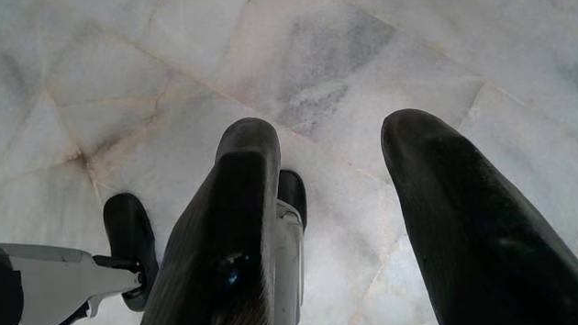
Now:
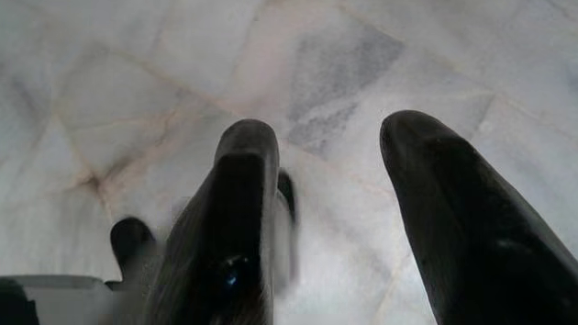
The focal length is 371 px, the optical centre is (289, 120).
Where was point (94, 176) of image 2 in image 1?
[82, 153]
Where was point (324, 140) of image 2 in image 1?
[314, 122]
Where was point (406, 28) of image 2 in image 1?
[398, 13]
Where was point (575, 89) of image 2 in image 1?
[564, 77]
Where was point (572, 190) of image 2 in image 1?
[560, 177]
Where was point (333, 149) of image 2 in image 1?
[323, 131]
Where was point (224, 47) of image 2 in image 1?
[217, 28]
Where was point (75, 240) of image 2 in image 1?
[61, 218]
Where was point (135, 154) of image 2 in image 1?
[124, 132]
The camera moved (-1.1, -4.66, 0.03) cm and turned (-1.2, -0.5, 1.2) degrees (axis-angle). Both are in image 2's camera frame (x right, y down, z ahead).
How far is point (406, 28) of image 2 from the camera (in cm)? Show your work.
In image 1: (398, 13)
Lens distortion: small
Without the rotation = (398, 13) rotated by (1.2, 0.5, -1.2) degrees = (400, 2)
Disparity in y = 2 - 28 = -26 px
Pixels from centre = 2 - 120 = -118 px
Depth = (focal length * move down - pixels from centre * move ahead) / disparity = (371 * (-4.66) - (-118) * 0.03) / (-26) = (-1728.86 - (-3.54)) / (-26) = -1725.32 / (-26) = 66.4 cm
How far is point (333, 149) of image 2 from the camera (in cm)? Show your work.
In image 1: (323, 131)
Lens distortion: small
Without the rotation = (323, 131) rotated by (1.2, 0.5, -1.2) degrees = (326, 122)
Disparity in y = 122 - 149 = -27 px
Pixels from centre = 122 - 120 = 2 px
Depth = (focal length * move down - pixels from centre * move ahead) / disparity = (371 * (-4.66) - 2 * 0.03) / (-27) = (-1728.86 - 0.06) / (-27) = -1728.92 / (-27) = 64.0 cm
